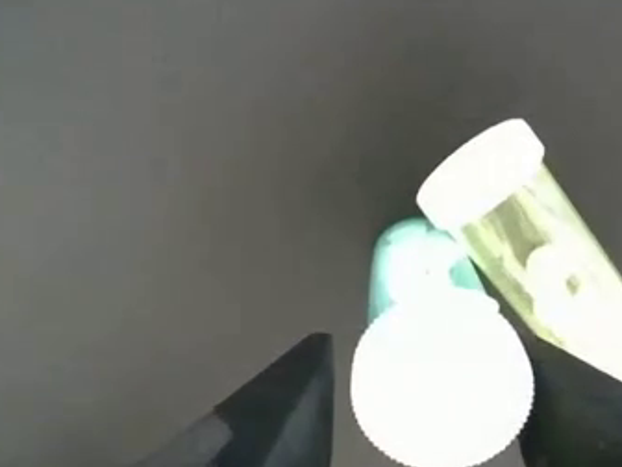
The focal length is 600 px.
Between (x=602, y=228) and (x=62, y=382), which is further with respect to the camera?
(x=62, y=382)

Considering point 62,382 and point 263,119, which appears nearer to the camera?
point 263,119

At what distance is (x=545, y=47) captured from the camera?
127mm

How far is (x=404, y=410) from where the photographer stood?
79 millimetres

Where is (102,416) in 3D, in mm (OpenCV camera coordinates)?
(-55, 48, 161)

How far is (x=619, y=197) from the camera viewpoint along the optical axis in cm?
13.4

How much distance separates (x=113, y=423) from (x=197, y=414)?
0.074 feet

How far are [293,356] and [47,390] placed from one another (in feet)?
0.318

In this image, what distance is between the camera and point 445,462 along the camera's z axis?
78mm

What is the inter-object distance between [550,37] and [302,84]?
54mm

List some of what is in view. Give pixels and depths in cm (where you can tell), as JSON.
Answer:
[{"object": "upright green bottle", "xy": [419, 280]}, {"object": "yellow bottle", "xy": [554, 252], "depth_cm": 12.1}]

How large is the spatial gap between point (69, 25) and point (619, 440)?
0.425ft

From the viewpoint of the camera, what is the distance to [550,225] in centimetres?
12.1

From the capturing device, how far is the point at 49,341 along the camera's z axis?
0.156 metres

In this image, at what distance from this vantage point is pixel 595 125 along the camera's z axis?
0.130 meters

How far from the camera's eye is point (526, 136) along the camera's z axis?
4.53 inches

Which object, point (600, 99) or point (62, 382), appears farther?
point (62, 382)

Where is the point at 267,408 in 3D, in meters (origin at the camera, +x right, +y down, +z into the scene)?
(-0.005, 0.022, 0.074)
